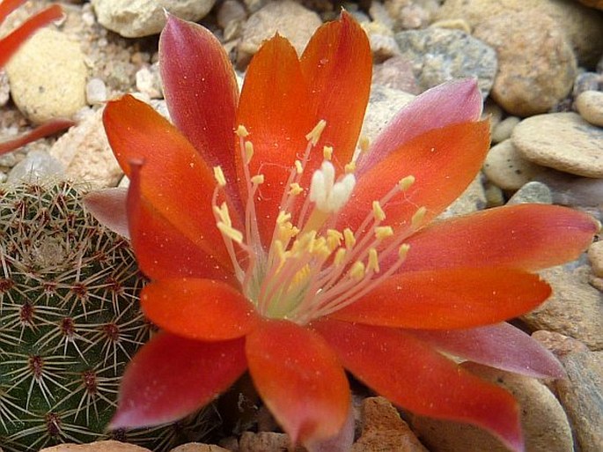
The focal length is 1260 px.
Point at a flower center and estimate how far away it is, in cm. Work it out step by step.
Location: (310, 240)
Opposite edges: (216, 226), (407, 252)
Size in pixels = √((407 - 216)² + (252 - 226)²) = 193 px
Real size ≈ 1.6 cm
Depth = focal length · real size / size in pixels = 1260 · 1.6 / 193 = 10.4 cm
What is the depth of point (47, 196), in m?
0.115
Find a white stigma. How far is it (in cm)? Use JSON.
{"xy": [330, 188], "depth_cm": 10.5}
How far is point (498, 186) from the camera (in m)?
0.153
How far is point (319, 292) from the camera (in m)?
0.107
